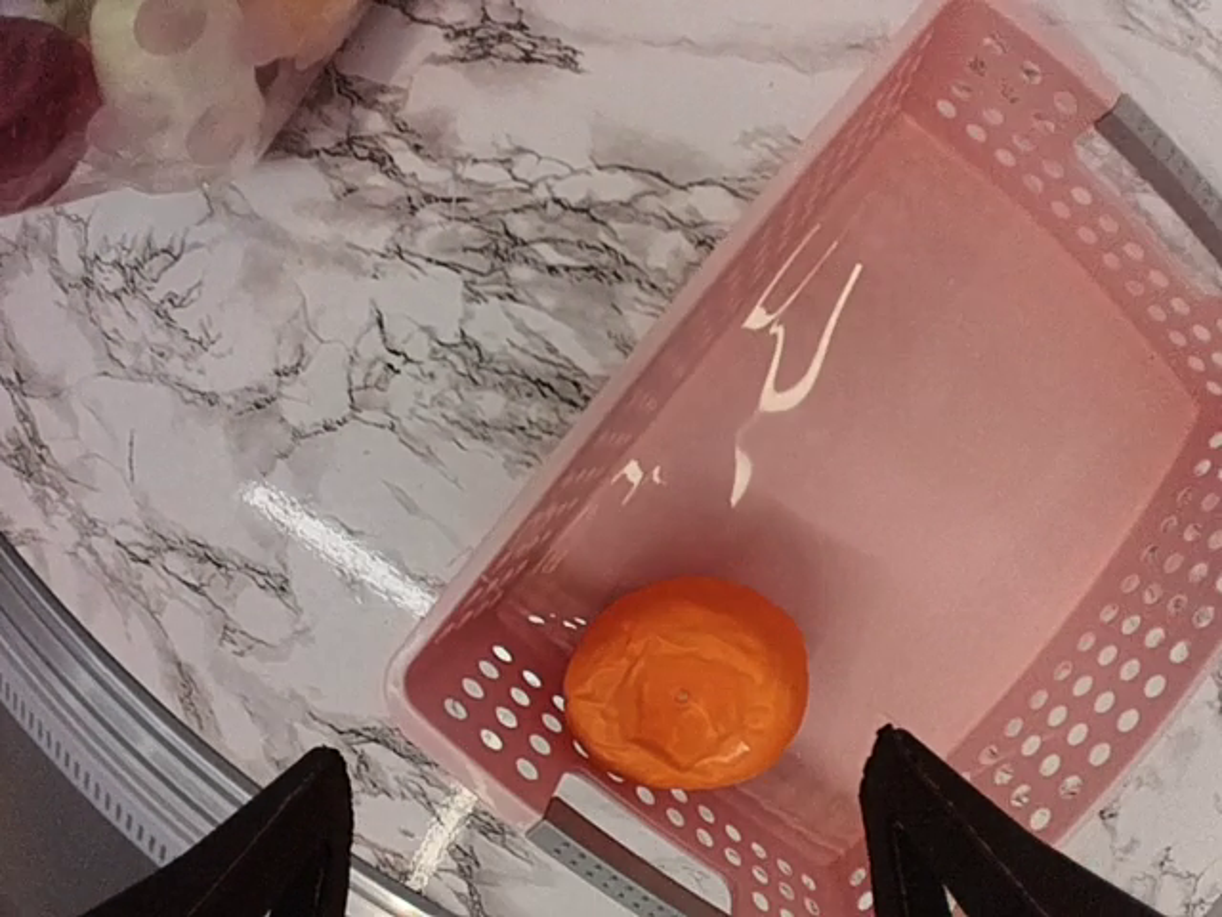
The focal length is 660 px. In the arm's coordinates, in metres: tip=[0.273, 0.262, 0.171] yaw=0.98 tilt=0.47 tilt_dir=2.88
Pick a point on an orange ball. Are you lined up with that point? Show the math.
Orange ball: pixel (684, 679)
Where the gripper would land: (653, 616)
Gap right in the picture ≈ 0.011 m
Gap up in the picture ≈ -0.018 m
Picture right, in the arm's axes = (cos(yaw), sin(yaw)) = (cos(0.98), sin(0.98)) = (0.557, 0.830)
Picture up, in the arm's axes = (-sin(yaw), cos(yaw)) = (-0.830, 0.557)
Move = gap right * picture right + gap up * picture up = 0.011 * (0.557, 0.830) + (-0.018) * (-0.830, 0.557) = (0.021, -0.001) m
Target = tip + move = (0.273, 0.262) + (0.021, -0.001) = (0.294, 0.261) m
Distance to move = sqrt(0.021^2 + (-0.001)^2) = 0.021 m
Lined up (within 0.02 m)? 0.021 >= 0.02, so no
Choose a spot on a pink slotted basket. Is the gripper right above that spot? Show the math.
Pink slotted basket: pixel (923, 411)
Where the gripper would land: (653, 616)
Gap right in the picture ≈ 0.102 m
Gap up in the picture ≈ 0.065 m
Picture right, in the arm's axes = (cos(yaw), sin(yaw)) = (cos(0.98), sin(0.98)) = (0.557, 0.830)
Picture up, in the arm's axes = (-sin(yaw), cos(yaw)) = (-0.830, 0.557)
Move = gap right * picture right + gap up * picture up = 0.102 * (0.557, 0.830) + 0.065 * (-0.830, 0.557) = (0.003, 0.121) m
Target = tip + move = (0.273, 0.262) + (0.003, 0.121) = (0.276, 0.383) m
Distance to move = sqrt(0.003^2 + 0.121^2) = 0.121 m
Lined up (within 0.02 m)? 0.121 >= 0.02, so no
